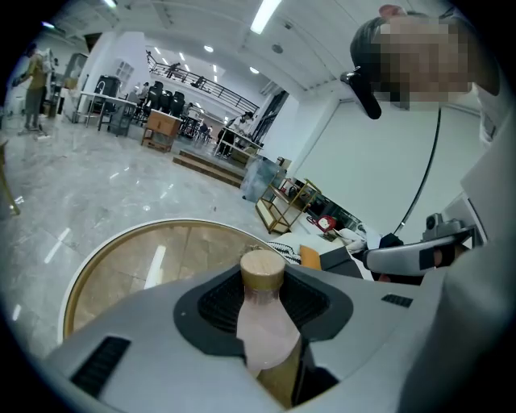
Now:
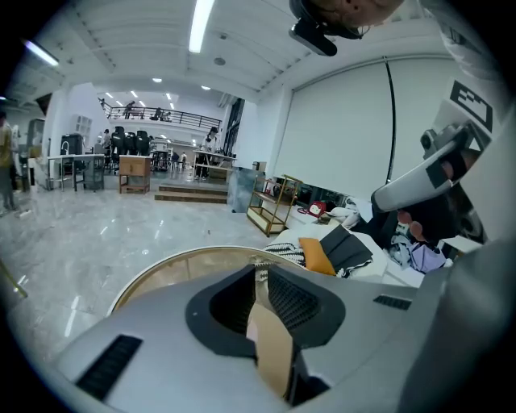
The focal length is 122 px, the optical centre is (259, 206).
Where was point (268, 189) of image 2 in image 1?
[284, 187]
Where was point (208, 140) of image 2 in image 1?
[241, 121]
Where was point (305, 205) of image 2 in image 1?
[315, 215]
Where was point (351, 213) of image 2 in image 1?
[359, 239]
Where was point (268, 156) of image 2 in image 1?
[295, 156]
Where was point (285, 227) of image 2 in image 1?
[288, 229]
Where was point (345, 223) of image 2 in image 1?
[349, 247]
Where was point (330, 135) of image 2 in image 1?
[364, 156]
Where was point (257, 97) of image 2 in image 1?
[302, 95]
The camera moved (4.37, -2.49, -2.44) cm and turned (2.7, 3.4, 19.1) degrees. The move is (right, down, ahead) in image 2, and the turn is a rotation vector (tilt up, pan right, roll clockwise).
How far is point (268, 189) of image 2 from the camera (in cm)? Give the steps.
In image 1: (284, 187)
Lens distortion: small
Corrected for the turn = (284, 187) rotated by (-2.7, -3.4, -19.1) degrees = (270, 187)
Shift in x = 270 - 268 = 2 px, too small to triangulate
Estimated depth ≈ 215.8 cm
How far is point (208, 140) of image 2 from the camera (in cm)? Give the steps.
In image 1: (241, 121)
Lens distortion: too large to triangulate
Estimated depth ≈ 278.9 cm
